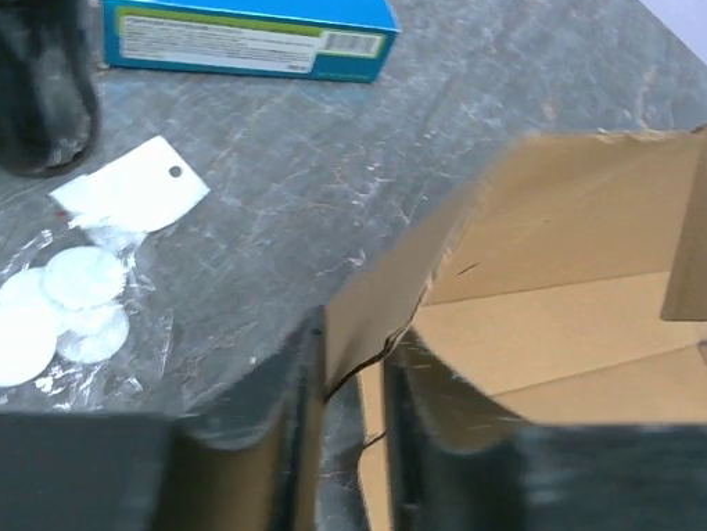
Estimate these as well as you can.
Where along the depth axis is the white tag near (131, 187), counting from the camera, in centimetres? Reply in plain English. The picture puts the white tag near (131, 187) at a depth of 29.9 cm.
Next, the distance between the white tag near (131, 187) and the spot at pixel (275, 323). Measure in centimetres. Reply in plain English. Straight-line distance, the white tag near (131, 187) to the spot at pixel (275, 323): 10.9 cm.
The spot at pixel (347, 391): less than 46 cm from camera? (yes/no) Yes
